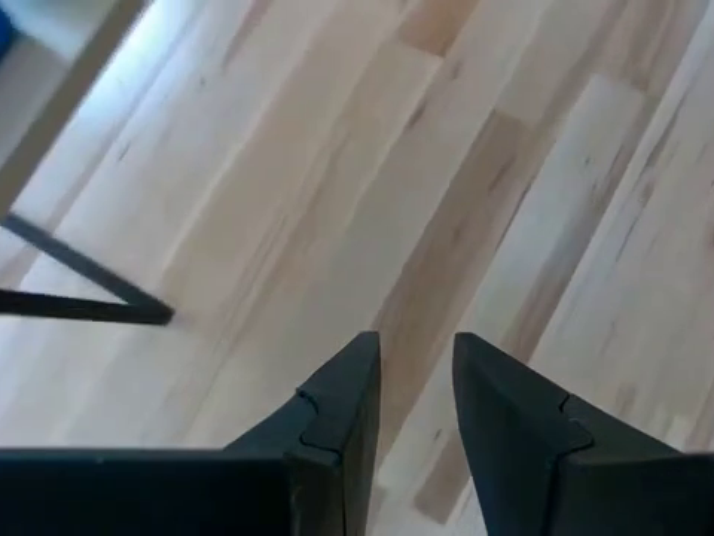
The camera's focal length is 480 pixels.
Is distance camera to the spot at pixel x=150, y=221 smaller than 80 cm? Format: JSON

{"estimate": true}

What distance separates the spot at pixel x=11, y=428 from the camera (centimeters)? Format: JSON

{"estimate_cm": 31.0}

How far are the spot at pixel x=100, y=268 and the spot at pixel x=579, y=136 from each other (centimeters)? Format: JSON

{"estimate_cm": 31.5}

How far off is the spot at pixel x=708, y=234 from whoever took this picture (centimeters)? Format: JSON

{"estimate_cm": 26.0}

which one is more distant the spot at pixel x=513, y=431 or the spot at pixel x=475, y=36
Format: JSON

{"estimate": "spot at pixel x=475, y=36"}

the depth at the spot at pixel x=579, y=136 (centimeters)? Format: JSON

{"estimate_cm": 28.5}

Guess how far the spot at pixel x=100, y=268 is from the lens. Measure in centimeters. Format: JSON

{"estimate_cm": 32.2}

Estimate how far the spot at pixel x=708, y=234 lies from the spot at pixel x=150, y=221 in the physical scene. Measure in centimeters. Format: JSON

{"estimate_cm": 34.0}

